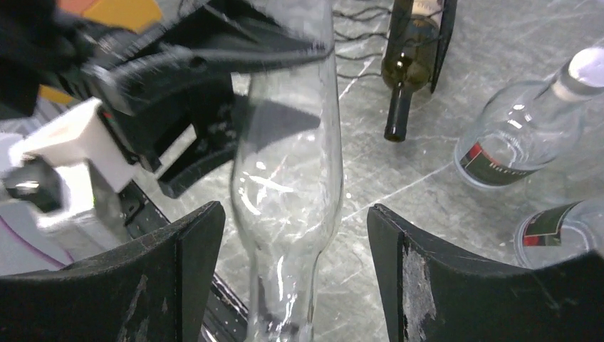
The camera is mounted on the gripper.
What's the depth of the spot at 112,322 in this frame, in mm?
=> The spot at 112,322 sits about 65 mm away.
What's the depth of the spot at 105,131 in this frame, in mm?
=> The spot at 105,131 sits about 168 mm away.
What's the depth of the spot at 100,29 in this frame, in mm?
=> The spot at 100,29 sits about 195 mm away.
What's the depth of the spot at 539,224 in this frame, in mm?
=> The spot at 539,224 sits about 351 mm away.
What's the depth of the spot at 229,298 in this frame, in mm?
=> The spot at 229,298 sits about 460 mm away.
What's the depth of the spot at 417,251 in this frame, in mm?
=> The spot at 417,251 sits about 83 mm away.
